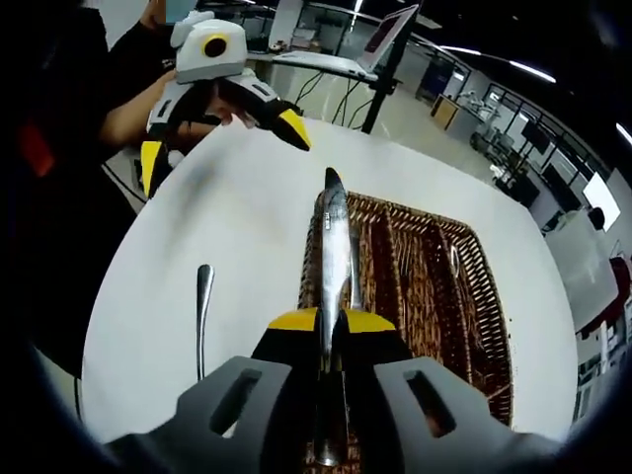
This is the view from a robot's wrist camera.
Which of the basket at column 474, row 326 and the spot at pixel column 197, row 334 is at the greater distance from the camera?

the basket at column 474, row 326

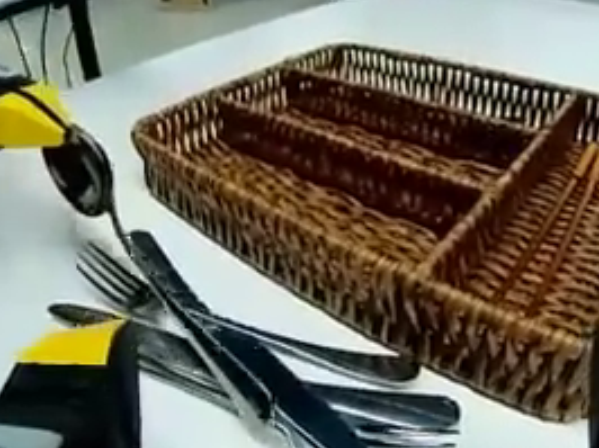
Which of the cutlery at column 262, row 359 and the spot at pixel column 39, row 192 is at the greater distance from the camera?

the spot at pixel column 39, row 192

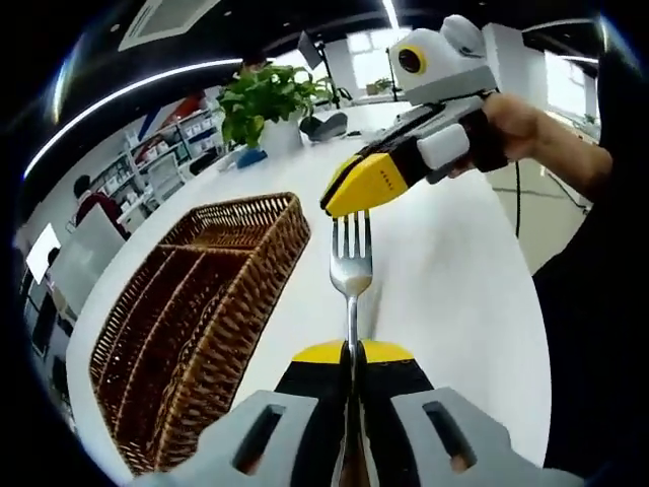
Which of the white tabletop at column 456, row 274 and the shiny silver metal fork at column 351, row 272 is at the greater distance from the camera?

the white tabletop

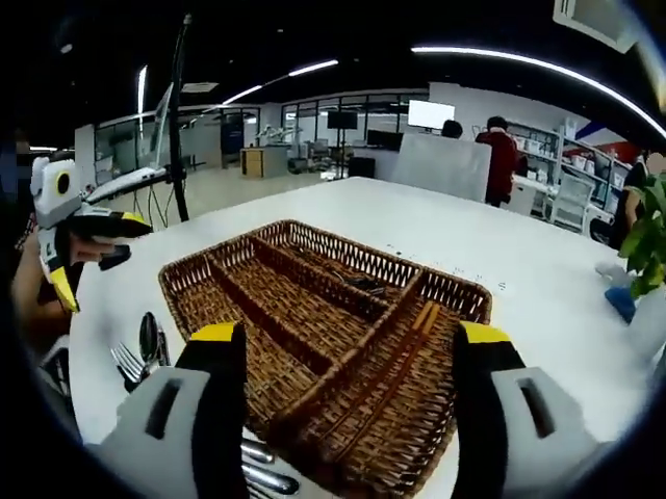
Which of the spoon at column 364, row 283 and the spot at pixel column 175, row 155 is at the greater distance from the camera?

the spot at pixel column 175, row 155

